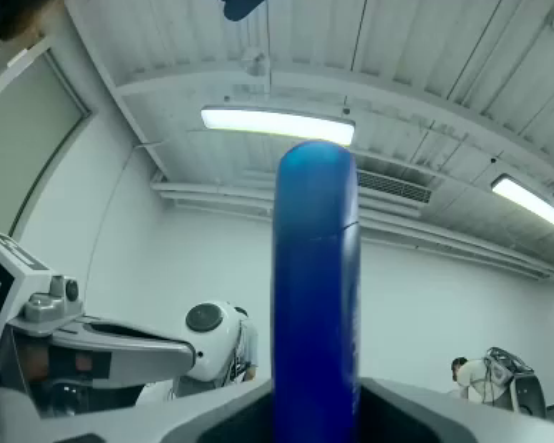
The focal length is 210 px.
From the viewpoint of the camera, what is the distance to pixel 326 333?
0.193ft

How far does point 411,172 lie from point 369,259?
118.7 centimetres

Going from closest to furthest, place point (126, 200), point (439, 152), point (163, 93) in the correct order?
point (439, 152)
point (163, 93)
point (126, 200)

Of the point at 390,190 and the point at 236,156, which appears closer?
the point at 390,190

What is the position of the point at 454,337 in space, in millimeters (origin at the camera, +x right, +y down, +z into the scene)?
(2268, 1424, 1916)

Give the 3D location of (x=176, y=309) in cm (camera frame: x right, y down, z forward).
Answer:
(-129.3, 103.6, 250.1)

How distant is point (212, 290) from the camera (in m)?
2.582

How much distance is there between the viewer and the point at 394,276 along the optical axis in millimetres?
2413

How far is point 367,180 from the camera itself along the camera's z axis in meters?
2.069

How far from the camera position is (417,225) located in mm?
2155

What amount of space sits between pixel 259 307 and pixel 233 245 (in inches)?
34.76

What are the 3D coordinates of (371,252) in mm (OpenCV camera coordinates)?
(1225, 372, 2603)

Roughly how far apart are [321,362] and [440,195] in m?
2.771

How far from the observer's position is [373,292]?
2353 millimetres

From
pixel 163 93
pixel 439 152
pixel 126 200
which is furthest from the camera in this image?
pixel 126 200

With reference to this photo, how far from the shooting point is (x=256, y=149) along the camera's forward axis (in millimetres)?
2393

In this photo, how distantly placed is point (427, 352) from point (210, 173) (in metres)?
3.595

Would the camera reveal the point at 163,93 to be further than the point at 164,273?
No

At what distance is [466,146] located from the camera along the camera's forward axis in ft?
4.985

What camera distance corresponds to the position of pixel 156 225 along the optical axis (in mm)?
3064

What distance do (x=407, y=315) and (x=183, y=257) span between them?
9.800ft

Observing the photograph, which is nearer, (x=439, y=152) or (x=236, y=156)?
(x=439, y=152)

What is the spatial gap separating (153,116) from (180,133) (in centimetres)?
35.8
